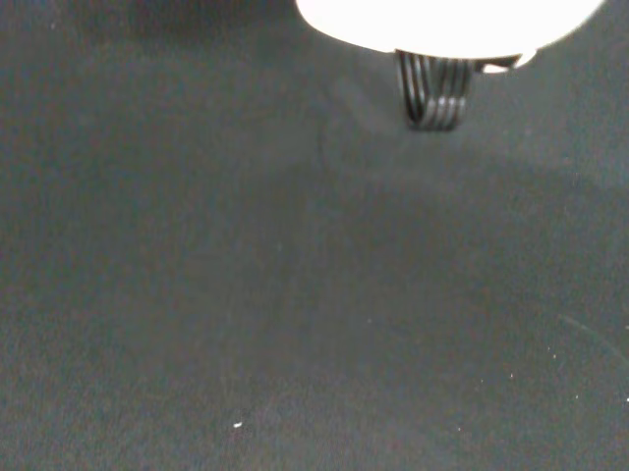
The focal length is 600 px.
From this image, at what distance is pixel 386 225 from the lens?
258 millimetres

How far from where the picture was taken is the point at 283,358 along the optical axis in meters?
0.251

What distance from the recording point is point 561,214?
0.851 ft

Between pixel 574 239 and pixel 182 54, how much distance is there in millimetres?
188

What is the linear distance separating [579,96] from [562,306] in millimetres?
93

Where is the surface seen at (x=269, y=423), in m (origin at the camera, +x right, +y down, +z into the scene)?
(-0.019, 0.077, 0.247)

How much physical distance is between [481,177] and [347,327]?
8.7cm

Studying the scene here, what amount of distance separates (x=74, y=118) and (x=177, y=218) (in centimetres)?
6.3

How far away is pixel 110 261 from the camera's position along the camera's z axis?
255mm

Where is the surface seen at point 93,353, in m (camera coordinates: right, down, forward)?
(-0.092, 0.049, 0.250)

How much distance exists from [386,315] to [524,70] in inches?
4.91

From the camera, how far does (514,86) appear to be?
0.266 m

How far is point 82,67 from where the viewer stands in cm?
26.6

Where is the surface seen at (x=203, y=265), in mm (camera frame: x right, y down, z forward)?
(-48, 12, 255)

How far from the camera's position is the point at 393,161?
26.2 cm

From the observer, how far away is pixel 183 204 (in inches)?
10.17

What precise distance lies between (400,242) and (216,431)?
10.9cm

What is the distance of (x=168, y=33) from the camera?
0.880ft
